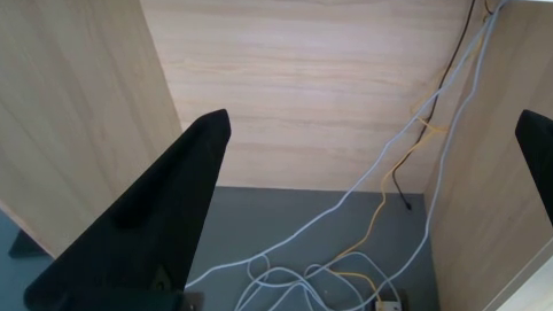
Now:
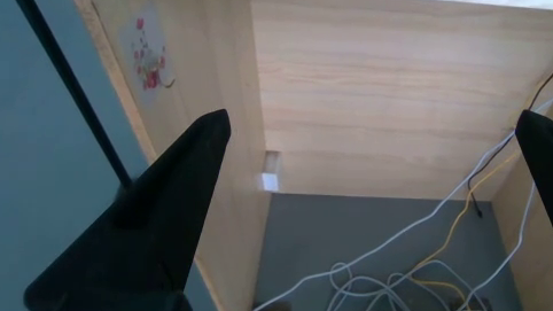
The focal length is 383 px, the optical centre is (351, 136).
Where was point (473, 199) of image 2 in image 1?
[398, 191]
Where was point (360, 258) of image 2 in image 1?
[280, 249]
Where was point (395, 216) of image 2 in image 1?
[322, 208]
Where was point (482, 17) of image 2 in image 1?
[366, 5]
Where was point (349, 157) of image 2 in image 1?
[269, 149]
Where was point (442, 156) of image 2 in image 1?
[362, 148]
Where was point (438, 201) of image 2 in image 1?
[368, 194]
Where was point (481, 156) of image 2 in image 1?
[401, 148]
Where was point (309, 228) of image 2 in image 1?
[233, 219]
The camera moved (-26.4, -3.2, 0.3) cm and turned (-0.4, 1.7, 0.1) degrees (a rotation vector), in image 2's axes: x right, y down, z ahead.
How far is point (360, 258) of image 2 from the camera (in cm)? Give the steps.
Match in image 1: (280, 249)
Lens distortion: small
With the camera's turn undone = (280, 249) rotated by (0.4, -1.7, -0.1) degrees = (269, 247)
Disparity in x = 269 - 360 = -91 px
Pixels from centre = 269 - 351 = -82 px
Depth = (focal length * move right - pixels from centre * move ahead) / disparity = (383 * (-26.4) - (-82) * 0.3) / (-91) = (-10111.2 - (-24.6)) / (-91) = -10086.6 / (-91) = 110.8 cm
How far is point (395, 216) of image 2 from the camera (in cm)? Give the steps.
Match in image 1: (322, 208)
Lens distortion: small
With the camera's turn undone = (322, 208) rotated by (0.4, -1.7, -0.1) degrees = (311, 205)
Disparity in x = 311 - 395 = -84 px
Pixels from centre = 311 - 351 = -40 px
Depth = (focal length * move right - pixels from centre * move ahead) / disparity = (383 * (-26.4) - (-40) * 0.3) / (-84) = (-10111.2 - (-12)) / (-84) = -10099.2 / (-84) = 120.2 cm
